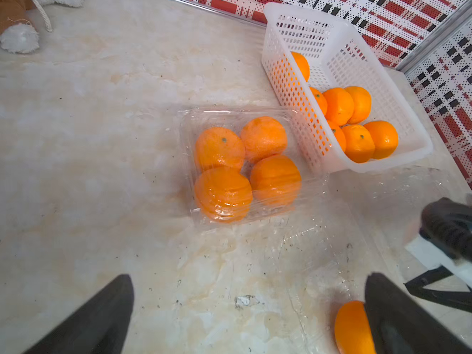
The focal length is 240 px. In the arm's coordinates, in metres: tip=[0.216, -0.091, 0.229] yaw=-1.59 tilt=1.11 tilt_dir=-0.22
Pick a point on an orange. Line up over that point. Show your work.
Orange: at (222, 190)
Where the gripper would land: (175, 313)
Offset right in the image ≈ 0.025 m
Offset up in the image ≈ 0.107 m
Image right, in the arm's axes = (cos(yaw), sin(yaw)) = (cos(-1.59), sin(-1.59)) = (-0.019, -1.000)
Image up, in the arm's axes = (-sin(yaw), cos(yaw)) = (1.000, -0.019)
Move = offset right × image right + offset up × image up = 0.025 × (-0.019, -1.000) + 0.107 × (1.000, -0.019) = (0.107, -0.027) m
Goal = tip + move = (0.216, -0.091) + (0.107, -0.027) = (0.323, -0.118) m
Length of the move = √(0.107² + (-0.027)²) = 0.110 m
Lined up to begin with (within 0.02 m)? 0.110 ≥ 0.02, so no
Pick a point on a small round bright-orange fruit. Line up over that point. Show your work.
Small round bright-orange fruit: at (274, 177)
Where the gripper would land: (175, 313)
Offset right in the image ≈ 0.104 m
Offset up in the image ≈ 0.150 m
Image right, in the arm's axes = (cos(yaw), sin(yaw)) = (cos(-1.59), sin(-1.59)) = (-0.019, -1.000)
Image up, in the arm's axes = (-sin(yaw), cos(yaw)) = (1.000, -0.019)
Move = offset right × image right + offset up × image up = 0.104 × (-0.019, -1.000) + 0.150 × (1.000, -0.019) = (0.148, -0.107) m
Goal = tip + move = (0.216, -0.091) + (0.148, -0.107) = (0.364, -0.198) m
Length of the move = √(0.148² + (-0.107)²) = 0.183 m
Lined up to begin with (within 0.02 m)? 0.183 ≥ 0.02, so no
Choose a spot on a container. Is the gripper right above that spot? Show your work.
Container: at (198, 119)
Where the gripper would land: (175, 313)
Offset right in the image ≈ -0.005 m, after correcting for the viewing angle (in raw pixels, the point is right of the landing spot)
Offset up in the image ≈ 0.254 m
Image right, in the arm's axes = (cos(yaw), sin(yaw)) = (cos(-1.59), sin(-1.59)) = (-0.019, -1.000)
Image up, in the arm's axes = (-sin(yaw), cos(yaw)) = (1.000, -0.019)
Move = offset right × image right + offset up × image up = -0.005 × (-0.019, -1.000) + 0.254 × (1.000, -0.019) = (0.254, 0.000) m
Goal = tip + move = (0.216, -0.091) + (0.254, 0.000) = (0.470, -0.091) m
Length of the move = √(0.254² + 0.000²) = 0.254 m
Lined up (within 0.02 m)? 0.254 ≥ 0.02, so no
